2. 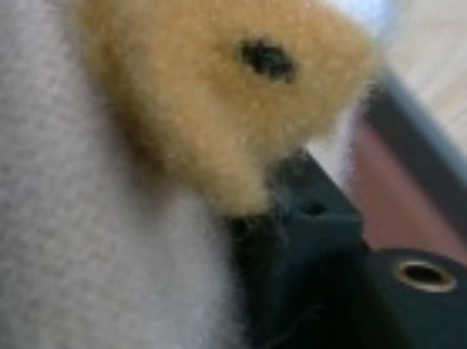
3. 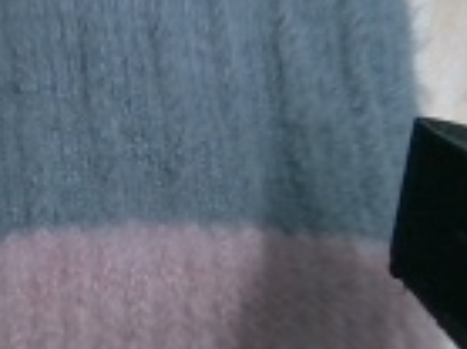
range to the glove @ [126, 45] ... 14.0cm.
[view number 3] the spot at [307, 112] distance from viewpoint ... 15.1cm.
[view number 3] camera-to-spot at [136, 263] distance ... 13.2cm.
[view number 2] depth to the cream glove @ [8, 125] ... 7.2cm.
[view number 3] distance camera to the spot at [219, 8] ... 15.0cm.
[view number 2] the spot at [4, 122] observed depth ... 7.2cm.
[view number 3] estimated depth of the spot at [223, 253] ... 13.8cm.
